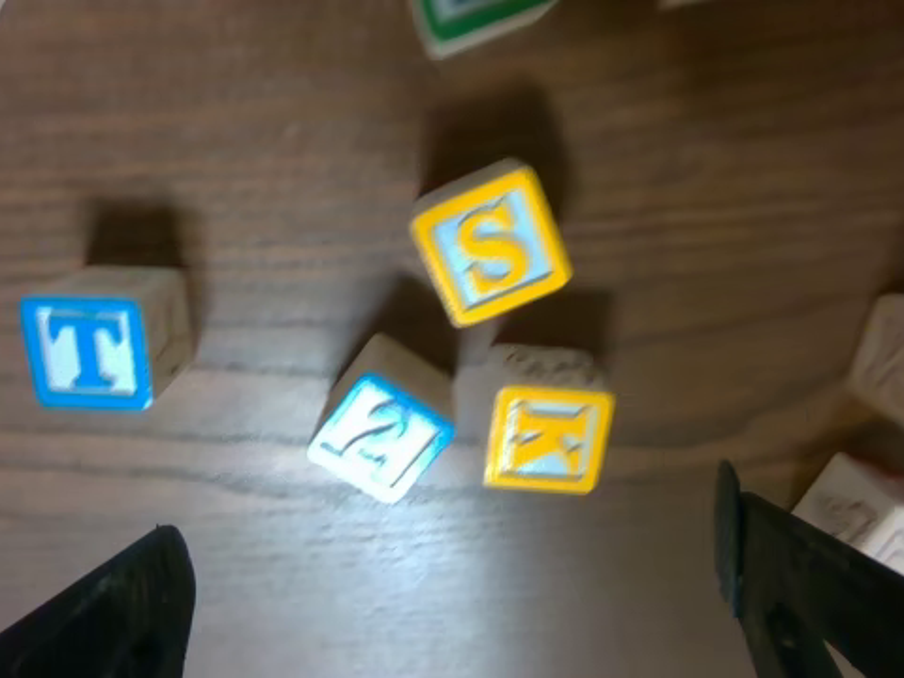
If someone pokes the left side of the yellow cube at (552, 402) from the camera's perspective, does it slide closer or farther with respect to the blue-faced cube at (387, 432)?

farther

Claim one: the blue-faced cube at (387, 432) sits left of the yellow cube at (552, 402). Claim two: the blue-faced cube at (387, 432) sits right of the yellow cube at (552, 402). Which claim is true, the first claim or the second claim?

the first claim

